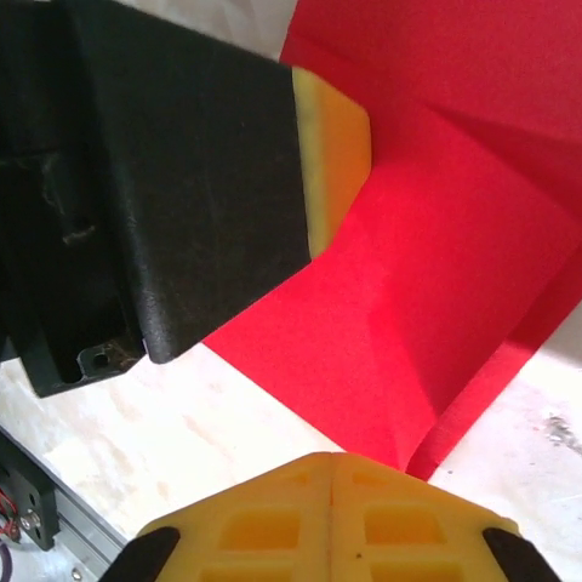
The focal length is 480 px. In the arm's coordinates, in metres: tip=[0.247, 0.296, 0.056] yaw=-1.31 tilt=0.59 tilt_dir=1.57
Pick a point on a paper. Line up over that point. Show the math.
Paper: at (452, 279)
Spot straight below the gripper: (426, 381)
Gap right in the image ~ 0.006 m
Gap up in the image ~ 0.030 m
Image right, in the arm's axes = (cos(yaw), sin(yaw)) = (cos(-1.31), sin(-1.31)) = (0.258, -0.966)
Image up, in the arm's axes = (-sin(yaw), cos(yaw)) = (0.966, 0.258)
Move = gap right * image right + gap up * image up = 0.006 * (0.258, -0.966) + 0.030 * (0.966, 0.258) = (0.031, 0.002) m
New position = tip + move = (0.247, 0.296) + (0.031, 0.002) = (0.278, 0.298) m
Distance to move = sqrt(0.031**2 + 0.002**2) = 0.031 m
Lined up before the move (within 0.02 m)? 0.031 >= 0.02, so no
